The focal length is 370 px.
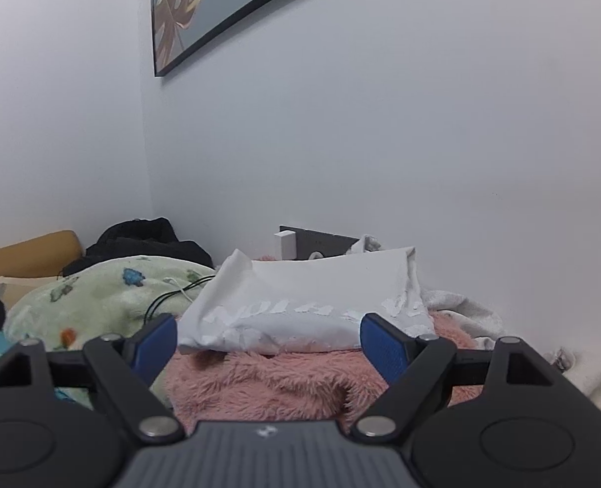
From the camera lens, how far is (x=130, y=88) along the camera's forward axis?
140.4 centimetres

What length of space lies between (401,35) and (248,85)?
0.429m

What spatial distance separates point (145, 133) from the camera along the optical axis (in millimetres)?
1459

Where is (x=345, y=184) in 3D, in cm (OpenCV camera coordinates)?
(8.0, -10.3, 64.3)

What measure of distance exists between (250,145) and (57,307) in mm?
563

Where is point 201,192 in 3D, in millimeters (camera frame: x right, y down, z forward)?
(-305, -158, 1110)

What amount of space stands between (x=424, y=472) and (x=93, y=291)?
0.734 metres

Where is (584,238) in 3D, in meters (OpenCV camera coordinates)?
(0.335, -0.003, 0.342)

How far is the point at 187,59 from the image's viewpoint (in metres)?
1.013

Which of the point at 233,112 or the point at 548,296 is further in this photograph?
the point at 233,112

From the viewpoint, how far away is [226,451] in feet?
0.165

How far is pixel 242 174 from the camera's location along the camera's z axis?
2.954 feet

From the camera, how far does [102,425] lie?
5.1 cm

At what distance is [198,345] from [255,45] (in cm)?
66.3

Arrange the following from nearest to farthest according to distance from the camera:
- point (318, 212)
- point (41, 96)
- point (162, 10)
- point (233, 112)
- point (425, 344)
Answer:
1. point (425, 344)
2. point (318, 212)
3. point (233, 112)
4. point (162, 10)
5. point (41, 96)

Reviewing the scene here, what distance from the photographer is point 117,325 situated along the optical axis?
609 millimetres

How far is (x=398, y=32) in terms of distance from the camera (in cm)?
47.5

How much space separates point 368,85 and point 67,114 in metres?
1.323

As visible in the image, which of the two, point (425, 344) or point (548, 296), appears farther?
point (548, 296)

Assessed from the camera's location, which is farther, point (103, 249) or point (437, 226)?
point (103, 249)

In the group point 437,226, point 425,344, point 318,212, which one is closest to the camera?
point 425,344

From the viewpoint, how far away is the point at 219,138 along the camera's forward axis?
3.125 ft

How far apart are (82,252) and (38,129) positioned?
56.4cm
